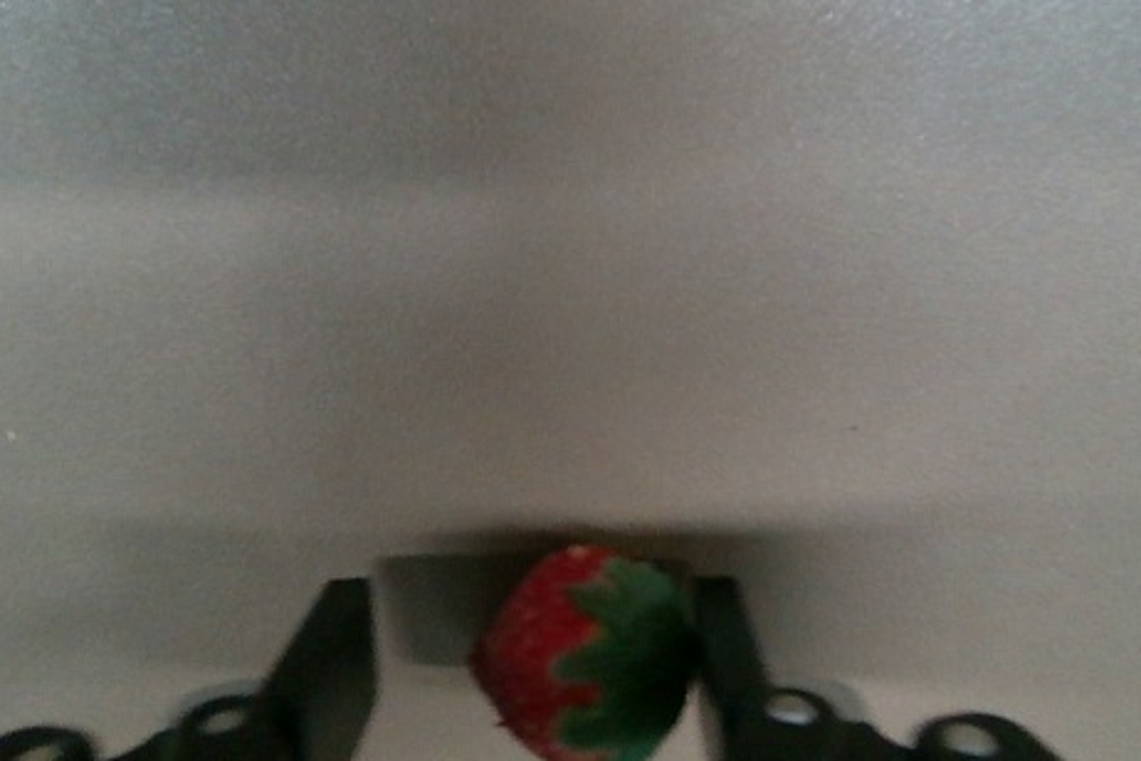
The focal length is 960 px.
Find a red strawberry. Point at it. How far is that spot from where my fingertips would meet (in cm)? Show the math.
Where the fingertips would meet: at (531, 623), depth ≈ 16.4 cm
Red strawberry: at (576, 655), depth ≈ 13.6 cm
Forward = object depth - fingertip depth = 13.6 - 16.4 = -2.8 cm
Right of the fingertips ≈ 0.8 cm
Down from the fingertips ≈ -0.6 cm
Distance = √(forward² + right² + down²) = √((-2.8)² + 0.8² + (-0.6)²) = 3.0 cm
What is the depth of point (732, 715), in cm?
11.8
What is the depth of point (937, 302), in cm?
13.5
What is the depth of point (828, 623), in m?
0.152
